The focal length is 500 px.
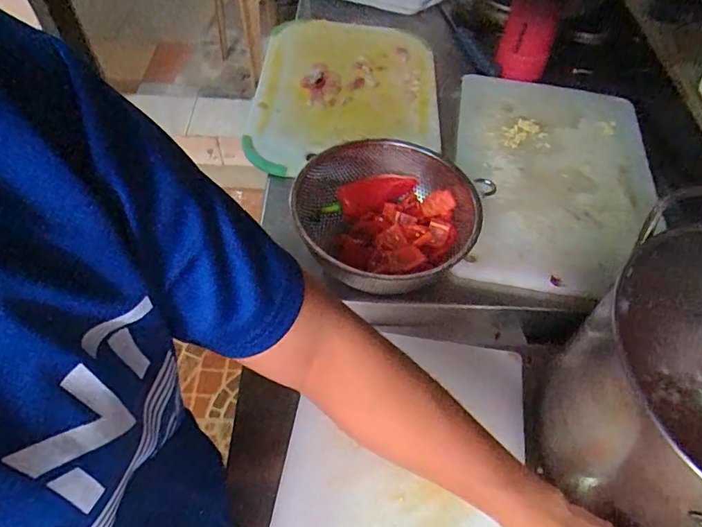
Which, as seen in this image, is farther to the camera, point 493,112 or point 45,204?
point 493,112

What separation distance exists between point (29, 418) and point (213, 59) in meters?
2.184

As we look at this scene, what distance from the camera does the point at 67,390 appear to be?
19.9 centimetres

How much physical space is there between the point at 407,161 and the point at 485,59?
0.300m

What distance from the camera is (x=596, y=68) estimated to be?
0.747 m

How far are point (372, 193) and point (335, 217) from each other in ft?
0.166

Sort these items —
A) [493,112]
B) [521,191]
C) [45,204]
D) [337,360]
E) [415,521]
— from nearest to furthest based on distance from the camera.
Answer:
1. [45,204]
2. [337,360]
3. [415,521]
4. [521,191]
5. [493,112]

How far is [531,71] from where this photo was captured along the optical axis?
2.418 ft

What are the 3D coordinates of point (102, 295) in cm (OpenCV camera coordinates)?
(-10.2, 1.3, 21.2)

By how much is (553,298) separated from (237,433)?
34.3cm

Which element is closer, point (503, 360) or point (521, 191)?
point (503, 360)

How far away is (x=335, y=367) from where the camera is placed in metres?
0.328

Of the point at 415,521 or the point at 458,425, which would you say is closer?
the point at 458,425

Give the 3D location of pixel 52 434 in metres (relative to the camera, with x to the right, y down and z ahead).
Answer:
(-0.111, 0.064, 0.193)

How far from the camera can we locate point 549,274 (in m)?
0.516

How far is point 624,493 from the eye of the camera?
1.166ft

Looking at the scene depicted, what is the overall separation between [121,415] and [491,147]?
538 mm

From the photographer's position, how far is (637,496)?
1.117 feet

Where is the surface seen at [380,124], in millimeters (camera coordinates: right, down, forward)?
(39, -183, 652)

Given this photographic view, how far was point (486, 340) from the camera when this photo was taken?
0.534 meters

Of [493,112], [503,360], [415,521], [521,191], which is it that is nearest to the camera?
[415,521]

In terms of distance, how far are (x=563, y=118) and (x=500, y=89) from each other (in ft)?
0.327

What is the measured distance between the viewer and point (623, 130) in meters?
0.655
